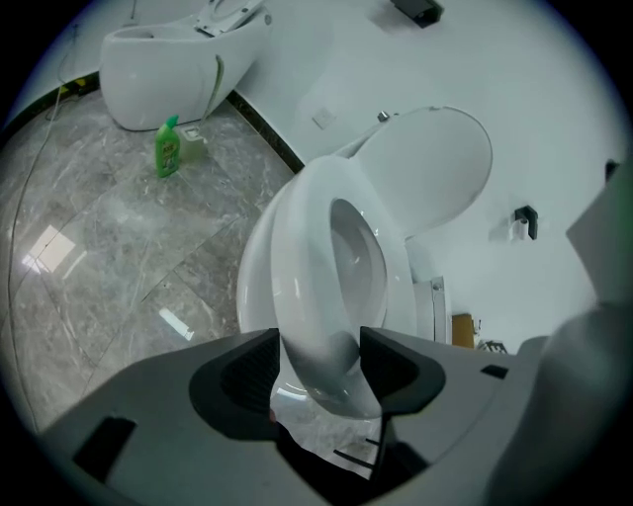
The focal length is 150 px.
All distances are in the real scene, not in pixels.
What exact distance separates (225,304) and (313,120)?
0.914 metres

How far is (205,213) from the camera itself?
457mm

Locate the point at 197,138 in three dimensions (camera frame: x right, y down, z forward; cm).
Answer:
(-46.1, -44.3, 38.8)

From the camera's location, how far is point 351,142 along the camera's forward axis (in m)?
0.368

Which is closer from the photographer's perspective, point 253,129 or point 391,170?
point 391,170

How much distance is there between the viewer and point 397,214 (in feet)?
1.416

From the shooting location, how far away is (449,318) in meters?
0.628

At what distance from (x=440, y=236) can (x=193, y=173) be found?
4.069ft

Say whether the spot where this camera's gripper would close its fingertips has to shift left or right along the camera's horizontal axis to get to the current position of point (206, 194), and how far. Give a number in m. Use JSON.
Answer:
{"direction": "left", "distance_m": 0.439}

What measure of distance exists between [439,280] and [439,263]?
0.185m

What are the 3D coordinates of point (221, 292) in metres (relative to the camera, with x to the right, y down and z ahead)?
(-0.320, 0.124, 0.434)

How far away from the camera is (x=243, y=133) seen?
671 millimetres

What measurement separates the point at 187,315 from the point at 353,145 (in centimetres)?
69.5

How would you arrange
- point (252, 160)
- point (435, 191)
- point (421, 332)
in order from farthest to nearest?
point (252, 160), point (421, 332), point (435, 191)

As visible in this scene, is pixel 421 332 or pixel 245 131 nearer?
pixel 421 332

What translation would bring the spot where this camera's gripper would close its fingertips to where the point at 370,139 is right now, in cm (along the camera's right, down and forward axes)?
(12.9, -35.8, 21.6)

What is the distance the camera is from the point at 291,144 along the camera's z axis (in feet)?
2.427

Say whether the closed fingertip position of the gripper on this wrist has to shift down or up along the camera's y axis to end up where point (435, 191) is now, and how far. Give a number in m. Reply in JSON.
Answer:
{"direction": "up", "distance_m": 0.242}

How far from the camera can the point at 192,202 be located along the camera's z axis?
16.94 inches

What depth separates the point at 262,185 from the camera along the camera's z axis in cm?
67.2

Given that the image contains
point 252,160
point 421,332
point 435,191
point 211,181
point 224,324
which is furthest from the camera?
point 252,160

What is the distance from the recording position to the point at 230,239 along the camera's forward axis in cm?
50.4

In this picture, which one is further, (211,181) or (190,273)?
(211,181)

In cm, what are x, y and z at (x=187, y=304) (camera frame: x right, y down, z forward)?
(-39.4, 15.2, 35.2)

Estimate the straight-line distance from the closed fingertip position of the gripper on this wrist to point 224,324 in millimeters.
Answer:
465

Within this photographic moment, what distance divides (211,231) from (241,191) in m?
0.238

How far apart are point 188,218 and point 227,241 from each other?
16.3 centimetres
